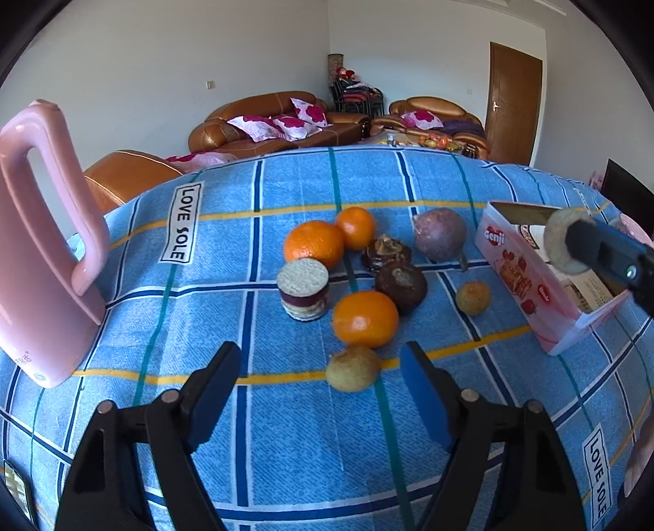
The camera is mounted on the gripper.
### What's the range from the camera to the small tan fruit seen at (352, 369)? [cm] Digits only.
11.8

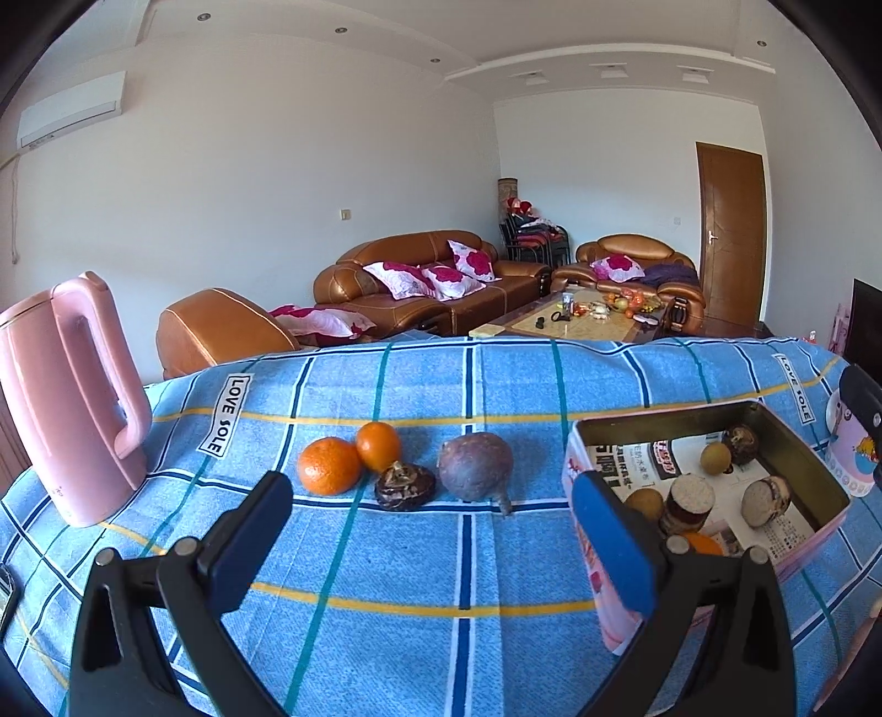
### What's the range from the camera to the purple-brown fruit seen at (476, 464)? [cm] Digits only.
20.1

